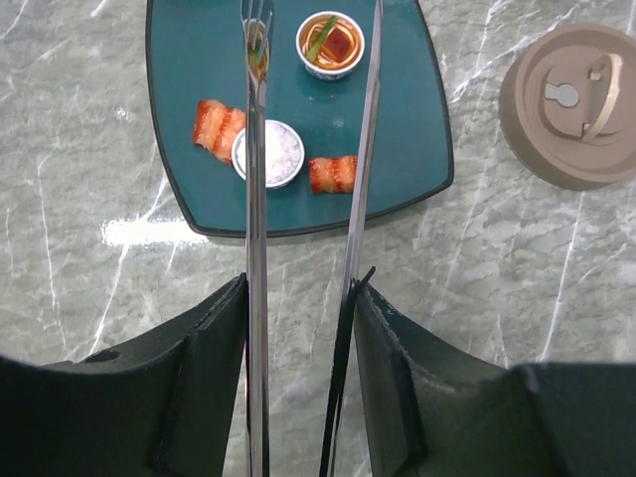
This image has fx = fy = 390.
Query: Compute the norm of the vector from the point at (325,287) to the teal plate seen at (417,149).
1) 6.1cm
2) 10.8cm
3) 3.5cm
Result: 2
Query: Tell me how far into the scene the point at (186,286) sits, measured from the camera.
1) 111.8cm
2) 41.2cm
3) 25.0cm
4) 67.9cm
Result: 3
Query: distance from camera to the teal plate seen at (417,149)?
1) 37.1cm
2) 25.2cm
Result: 2
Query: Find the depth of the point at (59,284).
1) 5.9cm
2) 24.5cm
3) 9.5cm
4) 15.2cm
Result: 2
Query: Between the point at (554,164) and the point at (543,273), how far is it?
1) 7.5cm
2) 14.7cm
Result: 1
